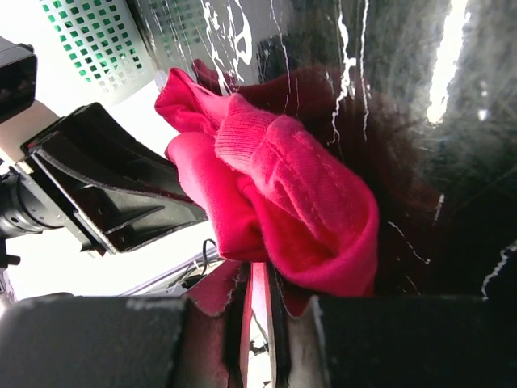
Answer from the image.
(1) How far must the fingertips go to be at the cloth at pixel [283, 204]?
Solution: 6.8 cm
